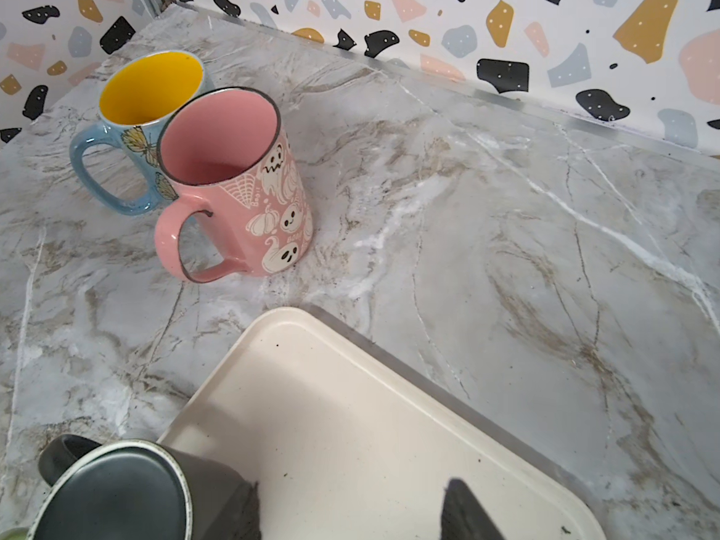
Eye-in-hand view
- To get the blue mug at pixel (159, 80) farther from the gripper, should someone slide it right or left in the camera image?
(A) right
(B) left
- B
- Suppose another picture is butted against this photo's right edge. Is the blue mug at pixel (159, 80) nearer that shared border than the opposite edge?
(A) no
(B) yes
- A
